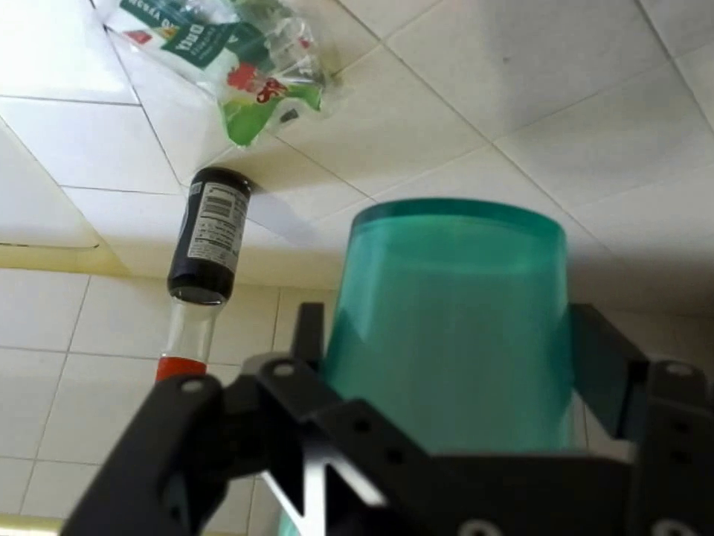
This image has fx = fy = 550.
Input: How far apart are the point at column 100, row 511 and the point at column 467, row 278 in real space, point to point (centimetres)? Use a full sentence.
Output: The vector from the point at column 100, row 511 to the point at column 467, row 278 has a length of 9.3 cm.
Input: Which is nearest the camera out of the point at column 467, row 278 and the point at column 50, row 344? Use a full sentence.
Output: Between the point at column 467, row 278 and the point at column 50, row 344, the lens is nearest to the point at column 467, row 278.
Input: Relative to the camera, is the point at column 544, row 508 farther off than the point at column 306, row 508? Reply YES or NO.
Output: NO
Input: Quick check: how far is the point at column 306, row 508 from the point at column 92, row 495 (centimetres)? Use a full sentence.
Output: The straight-line distance between the point at column 306, row 508 and the point at column 92, row 495 is 4.1 cm.
Input: Is it the point at column 100, row 511 or the point at column 317, row 269 that's closer to the camera? Use a full sentence.
Output: Weighing the point at column 100, row 511 against the point at column 317, row 269 for camera distance, the nearer is the point at column 100, row 511.
Input: Quick check: how far is the point at column 544, row 508 from the point at column 317, row 269 (centimetres)? Use a full sentence.
Output: The actual distance between the point at column 544, row 508 and the point at column 317, row 269 is close to 47.8 cm.
